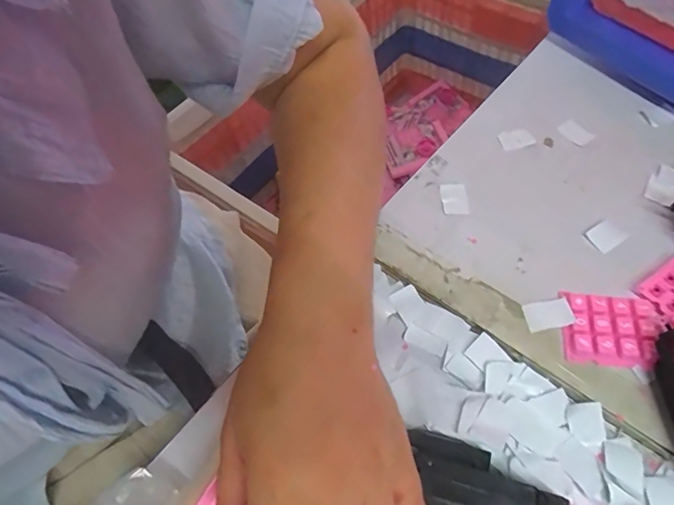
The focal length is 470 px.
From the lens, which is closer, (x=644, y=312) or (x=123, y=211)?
(x=123, y=211)

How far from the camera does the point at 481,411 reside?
0.280 metres

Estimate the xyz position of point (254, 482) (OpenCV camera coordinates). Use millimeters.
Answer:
(-34, 95, 195)

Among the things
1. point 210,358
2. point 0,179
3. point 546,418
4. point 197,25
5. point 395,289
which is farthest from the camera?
point 210,358

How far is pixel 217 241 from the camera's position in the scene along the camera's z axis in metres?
0.426

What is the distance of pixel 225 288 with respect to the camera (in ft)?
1.313

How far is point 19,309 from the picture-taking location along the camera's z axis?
208mm

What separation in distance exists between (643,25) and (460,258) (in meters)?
0.297

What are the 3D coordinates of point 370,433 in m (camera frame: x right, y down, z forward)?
(0.016, 0.082, 0.211)

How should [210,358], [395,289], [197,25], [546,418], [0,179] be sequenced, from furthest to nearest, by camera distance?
[210,358]
[395,289]
[546,418]
[197,25]
[0,179]

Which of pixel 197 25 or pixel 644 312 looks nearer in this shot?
pixel 197 25

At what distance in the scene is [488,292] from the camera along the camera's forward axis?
321mm

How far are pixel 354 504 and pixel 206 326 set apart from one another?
0.741ft

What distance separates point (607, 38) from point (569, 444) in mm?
354

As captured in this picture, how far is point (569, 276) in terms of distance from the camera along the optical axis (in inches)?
12.69

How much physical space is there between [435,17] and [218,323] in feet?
3.611

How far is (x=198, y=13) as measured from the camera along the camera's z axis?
0.782 ft

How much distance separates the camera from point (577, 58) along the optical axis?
17.73 inches

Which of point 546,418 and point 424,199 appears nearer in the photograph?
point 546,418

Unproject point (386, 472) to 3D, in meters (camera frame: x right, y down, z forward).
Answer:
(0.023, 0.099, 0.208)

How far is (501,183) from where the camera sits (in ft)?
1.222

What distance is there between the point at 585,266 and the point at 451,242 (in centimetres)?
9.7

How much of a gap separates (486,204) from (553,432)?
0.171 meters
